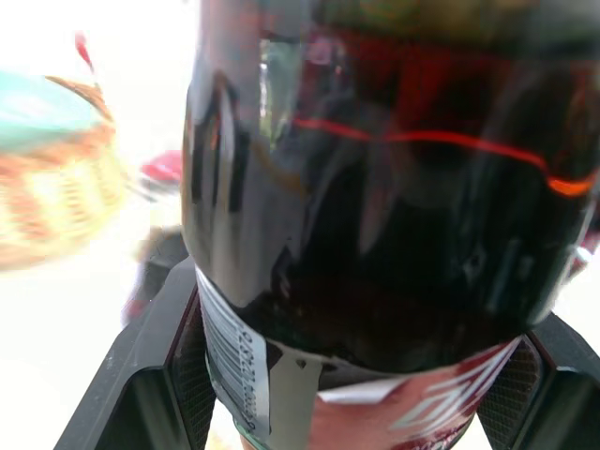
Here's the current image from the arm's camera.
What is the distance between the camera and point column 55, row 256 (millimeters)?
338 millimeters.
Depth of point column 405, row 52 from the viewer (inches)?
1.8 inches.
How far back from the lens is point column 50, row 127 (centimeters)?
32.8 centimeters.
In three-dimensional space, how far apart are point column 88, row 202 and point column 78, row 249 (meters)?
0.046 meters.
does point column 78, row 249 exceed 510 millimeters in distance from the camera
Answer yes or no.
No.
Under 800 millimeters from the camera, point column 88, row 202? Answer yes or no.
Yes.
